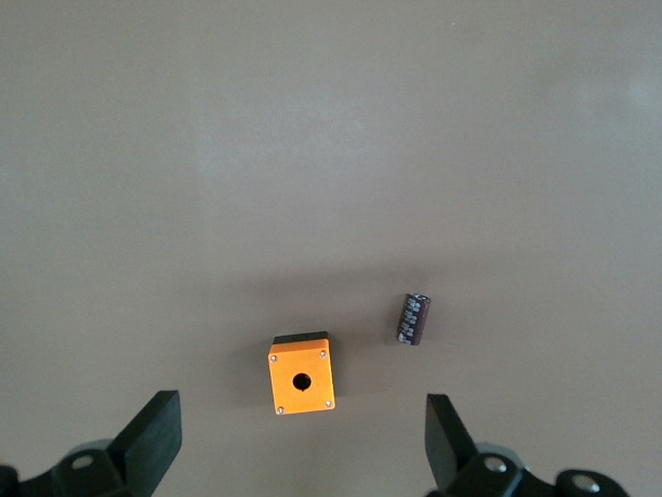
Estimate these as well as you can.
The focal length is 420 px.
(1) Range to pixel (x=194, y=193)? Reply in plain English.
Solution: It's roughly 52.6 cm from the lens.
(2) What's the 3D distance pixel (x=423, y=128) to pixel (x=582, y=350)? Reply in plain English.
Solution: Approximately 37.2 cm.
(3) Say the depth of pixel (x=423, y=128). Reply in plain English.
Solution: It's about 52.1 cm away.
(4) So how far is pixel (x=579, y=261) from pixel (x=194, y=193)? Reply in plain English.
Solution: Somewhere around 50.8 cm.
